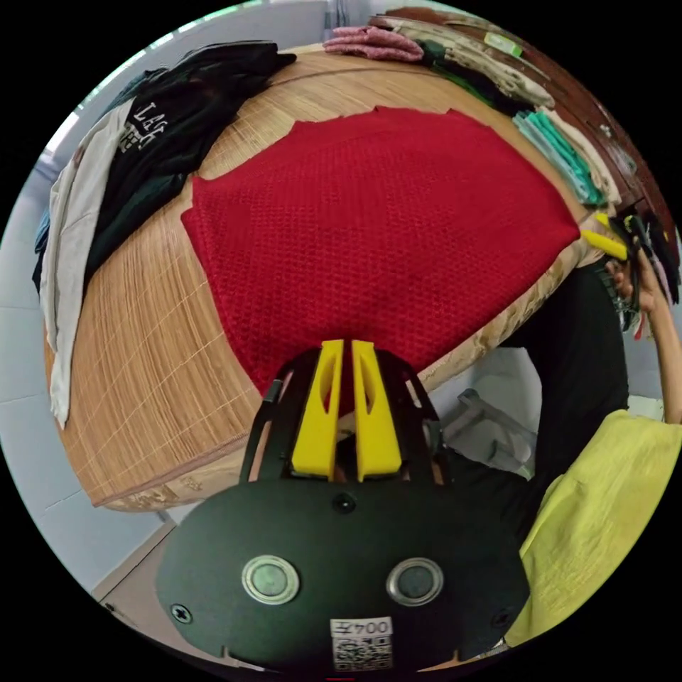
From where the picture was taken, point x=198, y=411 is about 226 mm away.
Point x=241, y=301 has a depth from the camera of 187 mm.
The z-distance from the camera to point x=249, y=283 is 190 mm.
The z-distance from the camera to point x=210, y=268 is 190 mm.
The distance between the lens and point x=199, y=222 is 192 mm.
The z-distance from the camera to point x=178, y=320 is 233 mm.
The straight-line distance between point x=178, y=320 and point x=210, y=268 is 112 mm.
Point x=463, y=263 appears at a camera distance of 194 mm.
